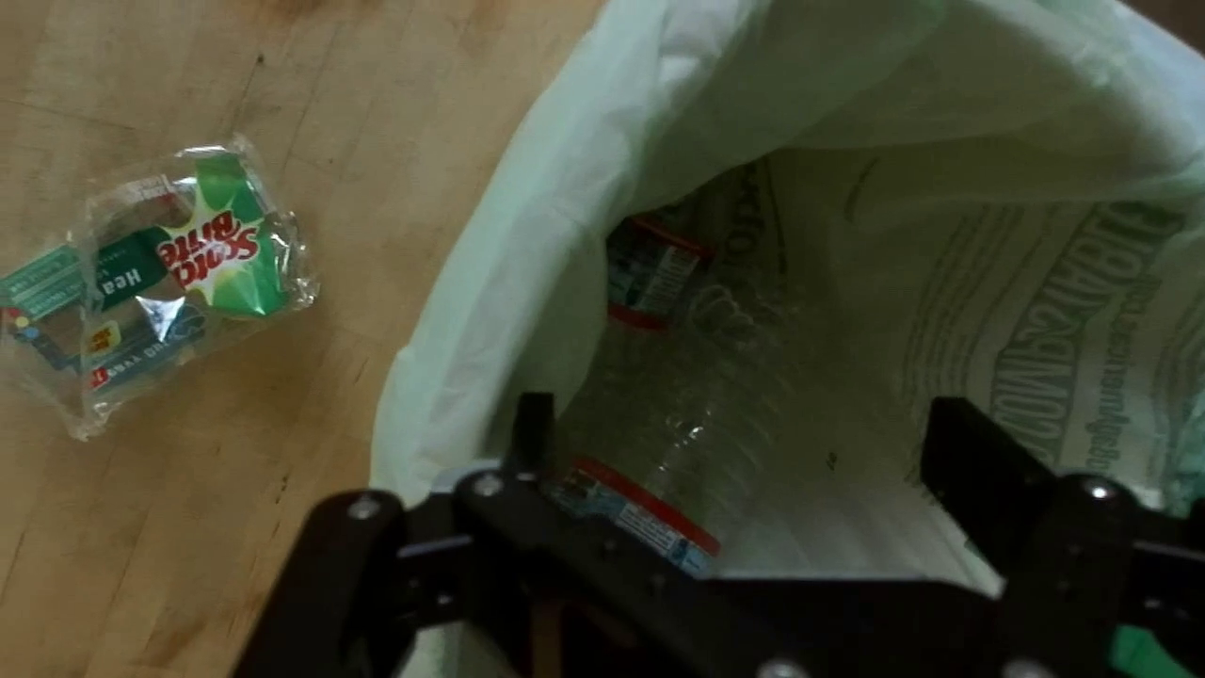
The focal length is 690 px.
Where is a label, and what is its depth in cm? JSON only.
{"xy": [654, 260], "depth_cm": 27.1}
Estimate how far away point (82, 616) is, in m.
0.363
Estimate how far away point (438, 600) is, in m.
0.115
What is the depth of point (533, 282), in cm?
13.5
